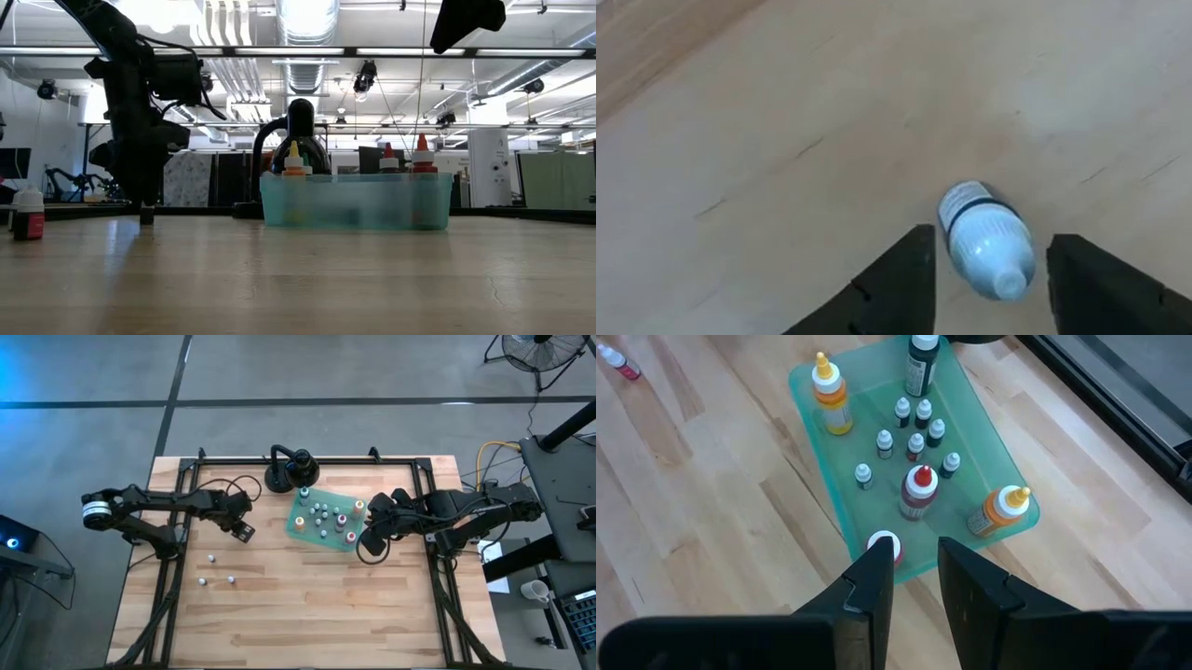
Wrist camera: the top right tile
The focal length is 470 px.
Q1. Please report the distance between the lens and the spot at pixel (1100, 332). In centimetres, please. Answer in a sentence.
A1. In this image, the depth of the spot at pixel (1100, 332) is roughly 7.4 centimetres.

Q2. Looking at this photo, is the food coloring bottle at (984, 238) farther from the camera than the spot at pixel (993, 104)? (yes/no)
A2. No.

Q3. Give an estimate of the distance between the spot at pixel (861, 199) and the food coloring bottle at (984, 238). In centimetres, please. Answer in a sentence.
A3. The actual distance between the spot at pixel (861, 199) and the food coloring bottle at (984, 238) is close to 4.1 centimetres.

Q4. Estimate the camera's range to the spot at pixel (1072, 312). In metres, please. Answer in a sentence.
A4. From where the picture was taken, the spot at pixel (1072, 312) is about 0.086 metres away.

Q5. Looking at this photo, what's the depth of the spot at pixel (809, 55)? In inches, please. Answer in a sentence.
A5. The spot at pixel (809, 55) has a depth from the camera of 4.8 inches.

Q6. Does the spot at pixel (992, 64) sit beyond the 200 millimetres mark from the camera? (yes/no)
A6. No.

